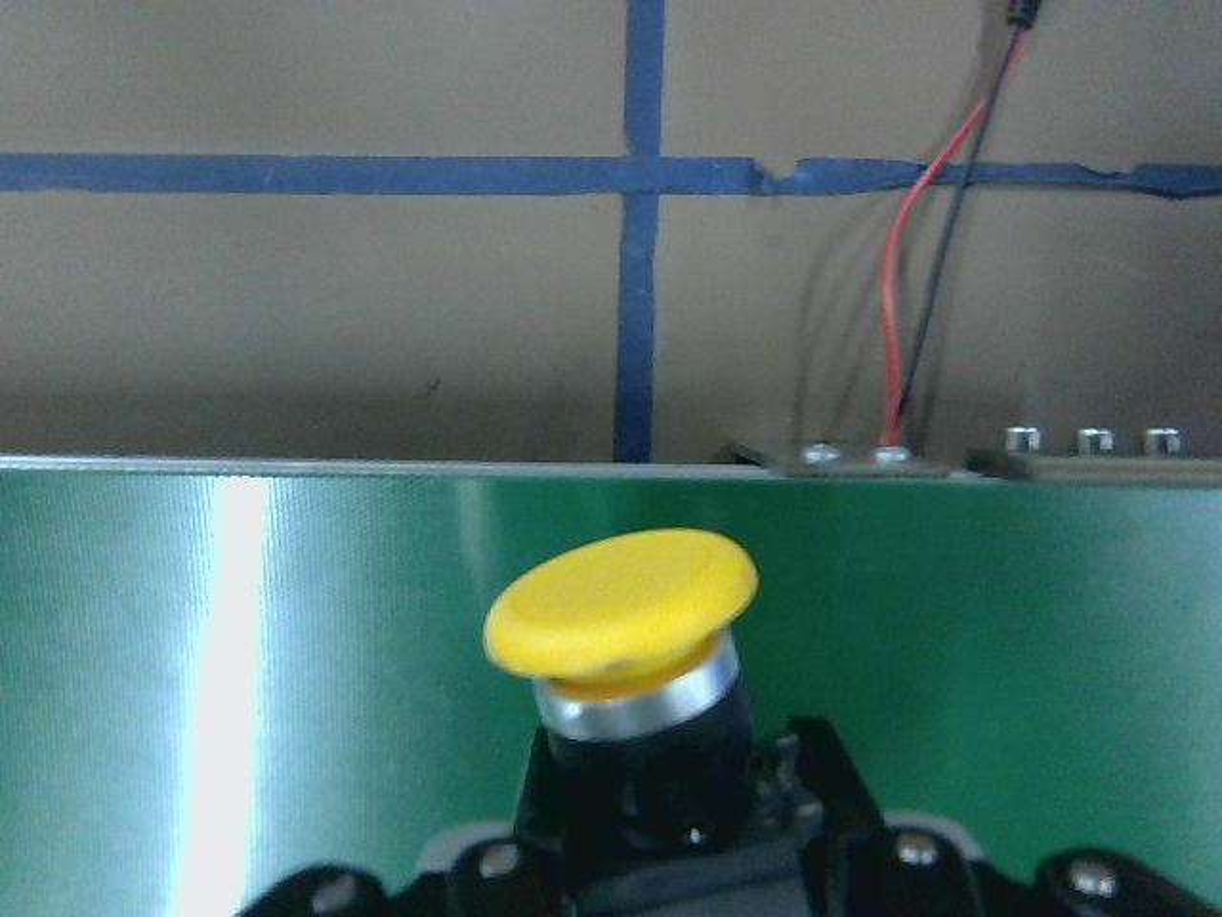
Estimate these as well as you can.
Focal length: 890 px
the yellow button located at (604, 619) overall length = 4.2 centimeters
